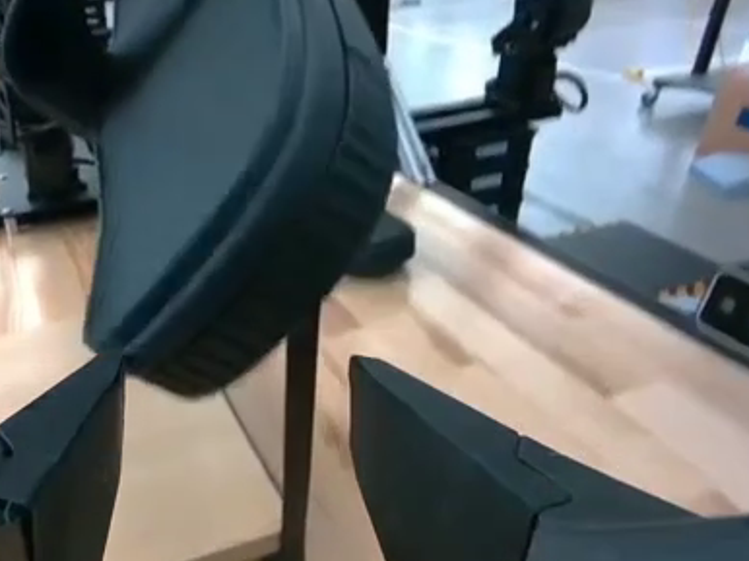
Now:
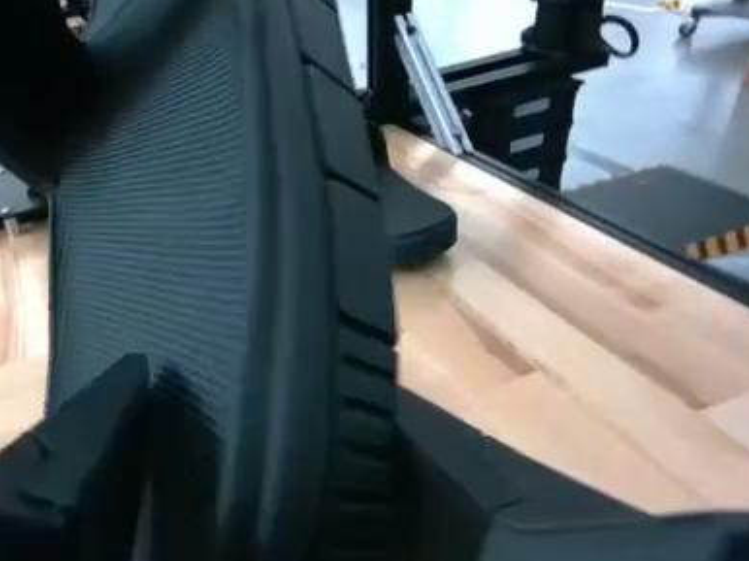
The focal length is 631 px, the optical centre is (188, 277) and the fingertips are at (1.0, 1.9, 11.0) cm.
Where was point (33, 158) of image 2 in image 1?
[81, 114]
